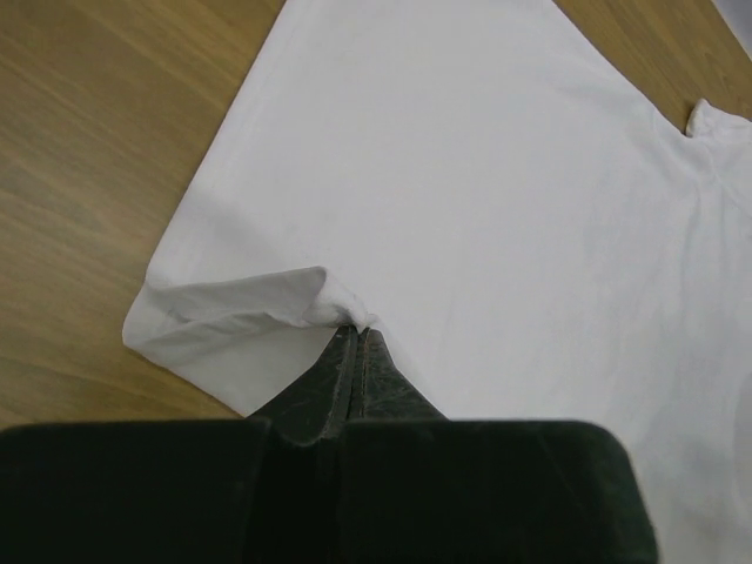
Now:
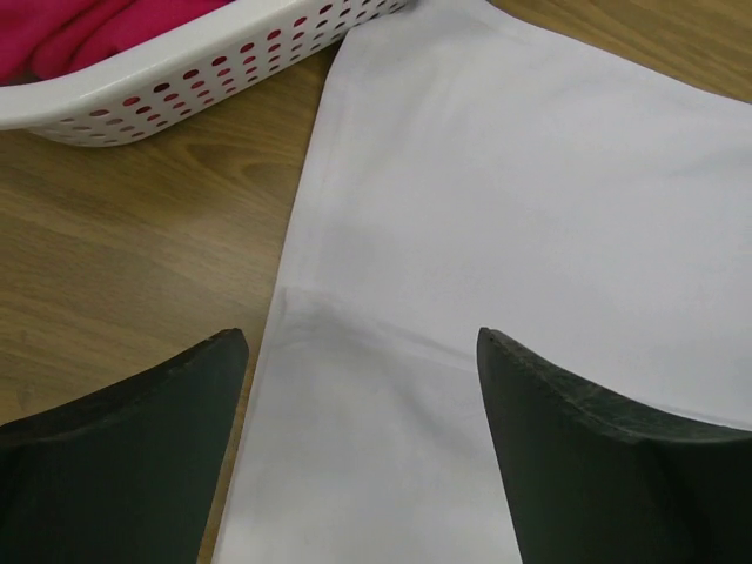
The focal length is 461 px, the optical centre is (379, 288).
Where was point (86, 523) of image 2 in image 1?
on the gripper
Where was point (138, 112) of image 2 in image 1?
out of view
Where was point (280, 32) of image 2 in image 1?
out of view
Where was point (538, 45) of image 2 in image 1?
out of view
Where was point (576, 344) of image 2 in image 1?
[477, 121]
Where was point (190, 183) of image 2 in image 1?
out of view
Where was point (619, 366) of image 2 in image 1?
[503, 149]
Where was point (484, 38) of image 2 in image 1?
out of view
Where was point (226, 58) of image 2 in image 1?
out of view
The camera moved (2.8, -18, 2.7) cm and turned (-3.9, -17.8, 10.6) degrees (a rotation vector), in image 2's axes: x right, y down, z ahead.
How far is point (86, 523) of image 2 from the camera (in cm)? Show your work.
In image 1: it moves with the camera, so can't triangulate
Depth ~ 7.1 cm
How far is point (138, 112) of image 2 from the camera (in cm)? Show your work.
In image 1: out of view, so can't triangulate
Depth ~ 17.1 cm
